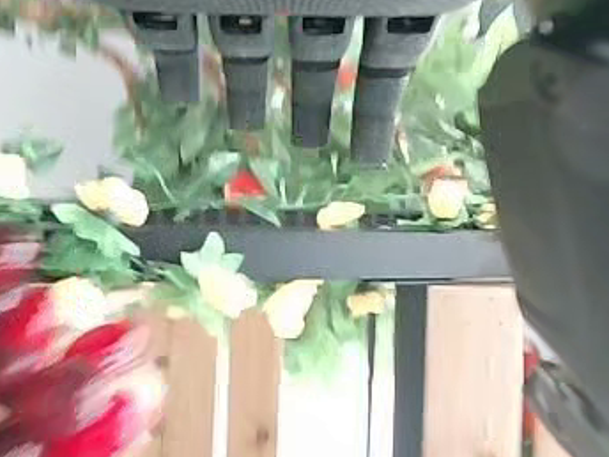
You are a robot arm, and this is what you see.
From the viewpoint of this photo, pixel (608,309) is 77 millimeters away.
The distance from pixel (257,124) to pixel (551,255) is 96 millimeters.
The camera depth at pixel (551,255) is 82 millimeters.
The camera depth at pixel (15,275) is 162 millimeters.
The estimated depth of pixel (531,80) from the camera is 72 millimeters.
From the lens, pixel (514,140) is about 79 millimeters away.
